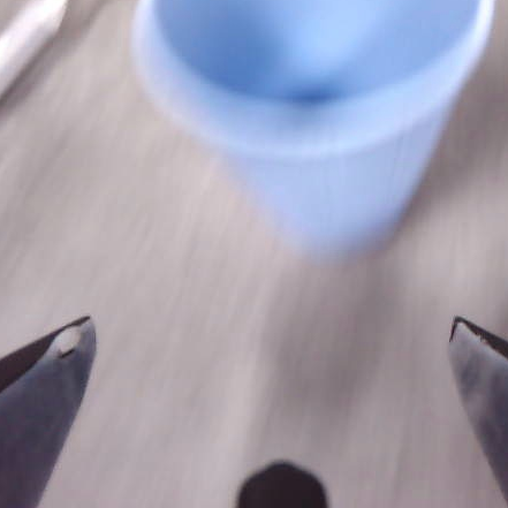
Right now, the brush handle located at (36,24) is 23 centimeters from the gripper tips.
Horizontally, the cup is offset from the gripper to the right.
Projected onto the approach axis, the distance from the fingertips to the cup comes to 8 centimeters.
